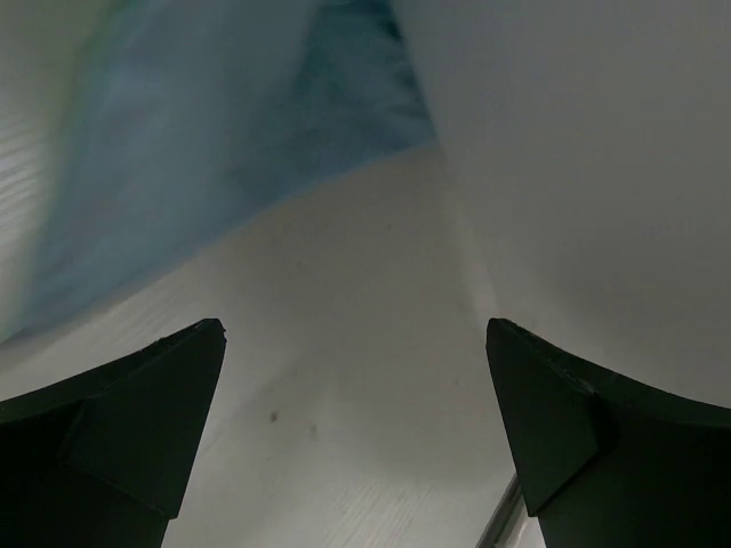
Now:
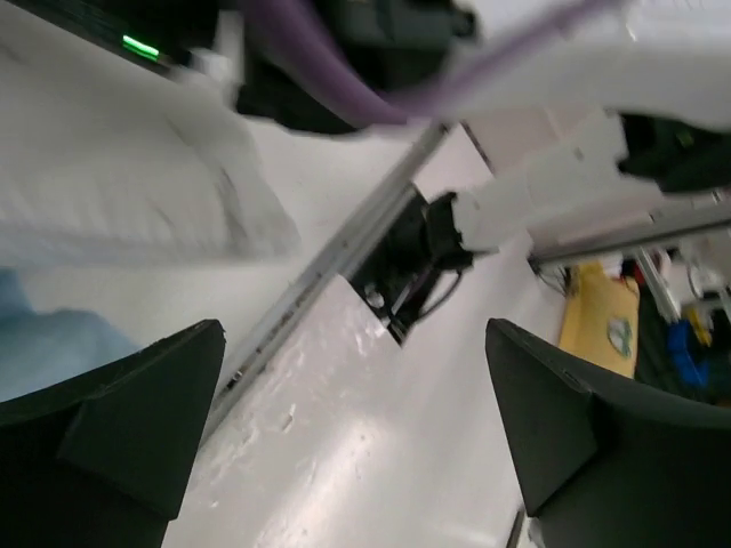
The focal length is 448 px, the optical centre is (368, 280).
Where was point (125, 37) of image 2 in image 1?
moved
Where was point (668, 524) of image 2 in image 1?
on the gripper
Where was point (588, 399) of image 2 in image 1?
on the gripper
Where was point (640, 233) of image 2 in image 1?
out of view
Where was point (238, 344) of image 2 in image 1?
[487, 528]
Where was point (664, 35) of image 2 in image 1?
out of view
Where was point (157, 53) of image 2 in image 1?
moved
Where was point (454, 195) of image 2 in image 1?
out of view
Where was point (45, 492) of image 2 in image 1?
on the gripper
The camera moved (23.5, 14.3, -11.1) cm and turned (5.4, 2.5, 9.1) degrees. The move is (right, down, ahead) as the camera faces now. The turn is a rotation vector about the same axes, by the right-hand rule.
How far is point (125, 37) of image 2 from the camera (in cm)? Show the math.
Match in image 1: it moved, so can't triangulate
Depth ≈ 14.6 cm
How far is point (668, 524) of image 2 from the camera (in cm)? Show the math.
Match in image 1: it moves with the camera, so can't triangulate
Depth ≈ 6.4 cm
